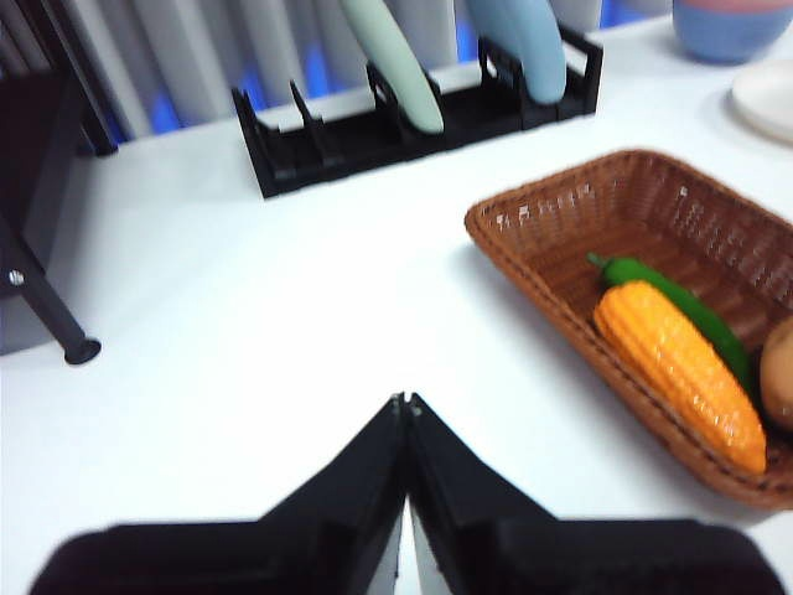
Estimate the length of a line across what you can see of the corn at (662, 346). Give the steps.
True size ≈ 12.9 cm
Opposite edges: (608, 291), (764, 448)
Apparent size = √((764 − 608)² + (448 − 291)²) = 221 px
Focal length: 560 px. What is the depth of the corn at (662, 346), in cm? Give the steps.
Depth = focal length × true size / apparent size = 560 × 12.9 / 221 = 32.7 cm
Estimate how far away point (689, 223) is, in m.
0.472
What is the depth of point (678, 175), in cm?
47.7
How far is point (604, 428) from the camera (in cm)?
37.2
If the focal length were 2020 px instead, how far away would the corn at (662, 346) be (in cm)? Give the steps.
Depth = focal length × true size / apparent size = 2020 × 12.9 / 221 = 117.9 cm
